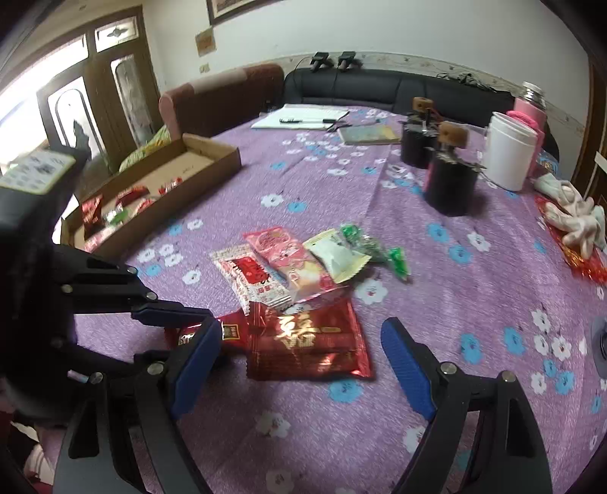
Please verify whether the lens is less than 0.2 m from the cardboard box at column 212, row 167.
no
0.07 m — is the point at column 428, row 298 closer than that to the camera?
no
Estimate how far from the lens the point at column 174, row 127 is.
Its depth is about 1.056 m.
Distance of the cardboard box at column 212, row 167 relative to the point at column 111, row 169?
Estimated: 3.122 m.
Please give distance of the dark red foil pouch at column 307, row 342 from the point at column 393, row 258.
Roughly 0.091 m.
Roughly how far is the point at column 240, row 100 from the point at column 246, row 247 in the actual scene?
approx 1.529 m
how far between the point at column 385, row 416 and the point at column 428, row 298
0.092 m
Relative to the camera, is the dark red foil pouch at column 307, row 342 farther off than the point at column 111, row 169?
no
